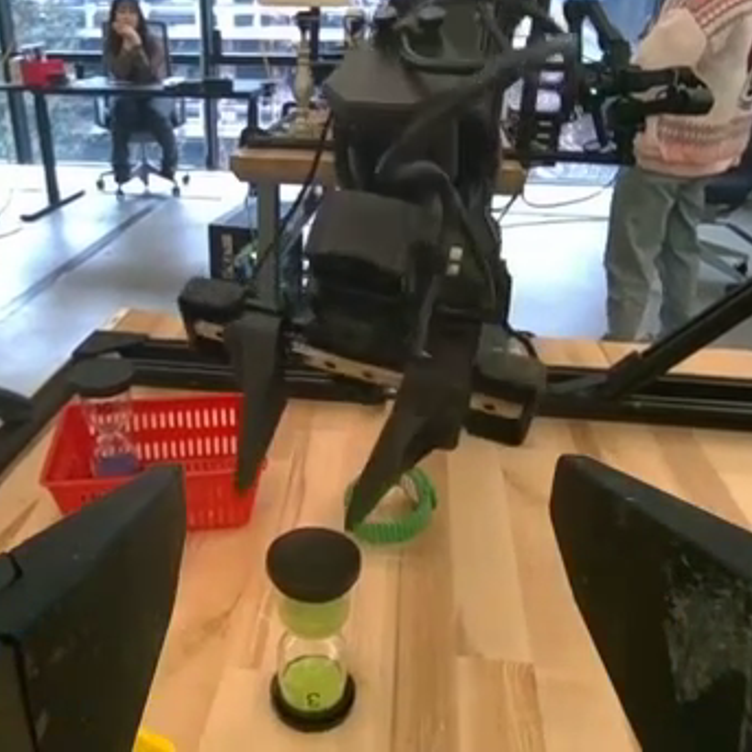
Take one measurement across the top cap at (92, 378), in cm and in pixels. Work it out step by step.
Actual size: about 4.6 cm
Edges: (71, 378), (132, 378)
Size in pixels = 132 - 71 = 61 px
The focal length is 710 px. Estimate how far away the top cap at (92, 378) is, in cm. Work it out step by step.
Depth = focal length * actual size / size in pixels = 710 * 4.6 / 61 = 53.5 cm
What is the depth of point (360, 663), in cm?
41.0
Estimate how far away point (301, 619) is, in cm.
33.9
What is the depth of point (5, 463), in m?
0.578
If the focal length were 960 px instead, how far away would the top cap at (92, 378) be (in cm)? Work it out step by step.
Depth = focal length * actual size / size in pixels = 960 * 4.6 / 61 = 72.4 cm
